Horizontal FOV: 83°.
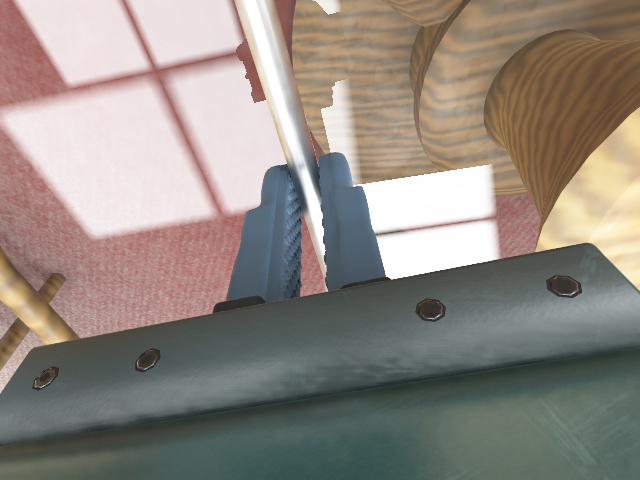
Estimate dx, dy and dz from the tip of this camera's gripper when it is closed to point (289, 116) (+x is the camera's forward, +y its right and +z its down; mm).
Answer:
(-28, -6, -17)

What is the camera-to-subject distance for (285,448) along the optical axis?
1.86 inches

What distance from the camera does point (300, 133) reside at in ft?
0.415

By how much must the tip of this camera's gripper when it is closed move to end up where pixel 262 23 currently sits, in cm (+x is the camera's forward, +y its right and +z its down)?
(-4.5, -1.2, -3.8)

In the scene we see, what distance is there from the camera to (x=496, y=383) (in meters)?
0.048

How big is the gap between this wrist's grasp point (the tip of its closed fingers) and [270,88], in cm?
4.3

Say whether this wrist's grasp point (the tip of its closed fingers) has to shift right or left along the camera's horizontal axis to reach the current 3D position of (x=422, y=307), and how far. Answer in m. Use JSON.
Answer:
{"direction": "right", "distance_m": 0.021}

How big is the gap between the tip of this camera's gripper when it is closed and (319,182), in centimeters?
2.1

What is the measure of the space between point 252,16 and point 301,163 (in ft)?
0.157

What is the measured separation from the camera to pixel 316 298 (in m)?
0.067

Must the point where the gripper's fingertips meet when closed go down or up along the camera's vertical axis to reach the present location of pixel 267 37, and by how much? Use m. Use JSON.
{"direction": "up", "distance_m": 0.035}

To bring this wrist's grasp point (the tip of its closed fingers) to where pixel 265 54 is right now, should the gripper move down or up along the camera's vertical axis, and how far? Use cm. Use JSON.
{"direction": "up", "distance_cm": 3.2}

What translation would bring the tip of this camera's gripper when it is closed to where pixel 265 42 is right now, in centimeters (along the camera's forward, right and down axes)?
(-4.2, -1.2, -3.4)

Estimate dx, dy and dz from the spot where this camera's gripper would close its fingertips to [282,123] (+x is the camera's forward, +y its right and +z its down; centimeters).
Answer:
(-2.7, -0.8, -1.5)

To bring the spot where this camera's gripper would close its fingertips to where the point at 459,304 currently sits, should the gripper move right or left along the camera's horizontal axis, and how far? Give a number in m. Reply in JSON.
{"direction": "right", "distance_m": 0.027}

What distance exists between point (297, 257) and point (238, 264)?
24mm

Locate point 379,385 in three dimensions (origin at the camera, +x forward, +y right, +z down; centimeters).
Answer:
(5.4, 0.9, 2.1)

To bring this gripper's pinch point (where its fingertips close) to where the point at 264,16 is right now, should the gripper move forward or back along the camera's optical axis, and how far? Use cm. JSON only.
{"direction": "back", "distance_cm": 4.6}

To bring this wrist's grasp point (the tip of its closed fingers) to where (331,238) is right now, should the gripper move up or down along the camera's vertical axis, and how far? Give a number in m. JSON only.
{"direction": "down", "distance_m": 0.024}
